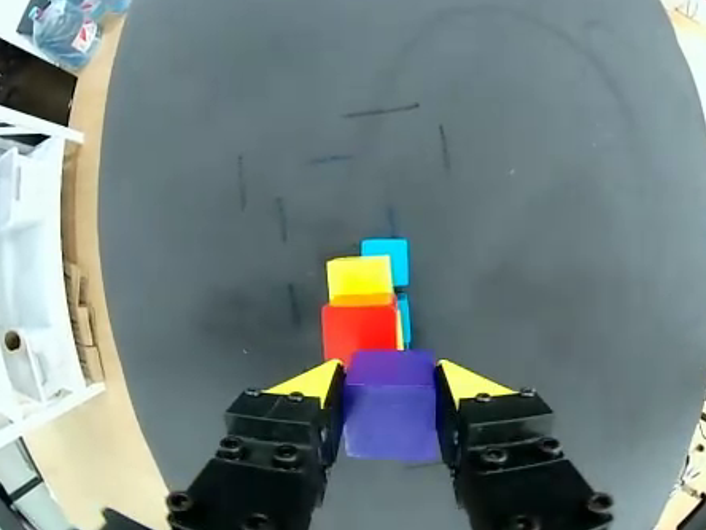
camera range to the spot at pixel 620,69: 0.206 m
greater camera distance (the purple cube at 391,406, the spot at pixel 148,21): The spot at pixel 148,21
viewer distance to the spot at pixel 291,194: 0.252 m
